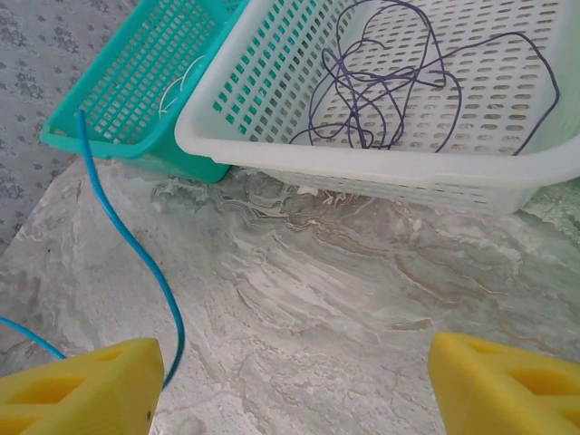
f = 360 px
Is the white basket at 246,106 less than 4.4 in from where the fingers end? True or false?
False
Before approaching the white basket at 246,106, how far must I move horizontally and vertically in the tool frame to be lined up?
Left by 1.5 in, then up by 1.2 in
